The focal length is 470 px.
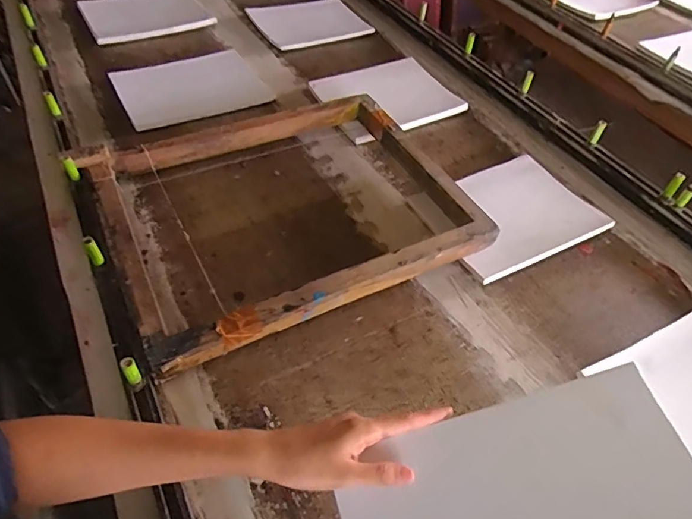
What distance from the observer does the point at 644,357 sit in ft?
1.97

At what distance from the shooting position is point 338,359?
59.3 centimetres

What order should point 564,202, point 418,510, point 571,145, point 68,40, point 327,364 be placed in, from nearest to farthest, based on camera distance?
1. point 418,510
2. point 327,364
3. point 564,202
4. point 571,145
5. point 68,40

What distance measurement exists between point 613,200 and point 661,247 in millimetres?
121

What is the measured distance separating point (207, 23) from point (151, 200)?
620mm

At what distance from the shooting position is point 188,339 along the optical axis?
0.54m

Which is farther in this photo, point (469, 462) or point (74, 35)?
point (74, 35)

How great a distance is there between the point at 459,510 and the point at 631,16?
1.51m

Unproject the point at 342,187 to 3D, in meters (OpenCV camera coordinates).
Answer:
(-0.006, -0.123, 0.807)

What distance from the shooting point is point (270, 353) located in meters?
0.59

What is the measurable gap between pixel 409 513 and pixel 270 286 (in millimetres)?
376

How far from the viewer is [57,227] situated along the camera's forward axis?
2.314ft

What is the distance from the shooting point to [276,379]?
1.869 feet

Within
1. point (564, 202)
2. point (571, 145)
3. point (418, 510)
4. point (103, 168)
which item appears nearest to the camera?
point (418, 510)

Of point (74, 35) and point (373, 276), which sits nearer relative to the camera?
point (373, 276)

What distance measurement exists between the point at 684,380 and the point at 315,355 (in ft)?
1.51

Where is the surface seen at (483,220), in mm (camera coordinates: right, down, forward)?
(204, -58, 705)

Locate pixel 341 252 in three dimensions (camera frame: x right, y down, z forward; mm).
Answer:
(-7, -10, 703)

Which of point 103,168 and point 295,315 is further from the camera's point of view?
point 103,168

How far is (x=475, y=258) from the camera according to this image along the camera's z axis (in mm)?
703

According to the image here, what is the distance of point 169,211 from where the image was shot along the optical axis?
2.384 feet

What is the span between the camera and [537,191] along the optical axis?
0.81 m

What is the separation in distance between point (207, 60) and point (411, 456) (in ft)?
3.12
